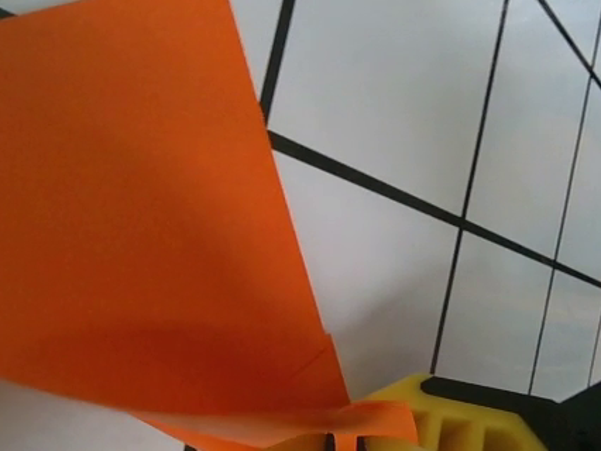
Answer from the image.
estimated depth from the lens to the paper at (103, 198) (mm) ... 105
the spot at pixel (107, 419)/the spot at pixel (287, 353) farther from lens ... spot at pixel (287, 353)
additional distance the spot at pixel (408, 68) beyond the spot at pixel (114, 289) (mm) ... 59
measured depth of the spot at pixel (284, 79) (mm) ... 133
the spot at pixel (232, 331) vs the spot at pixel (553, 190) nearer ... spot at pixel (232, 331)
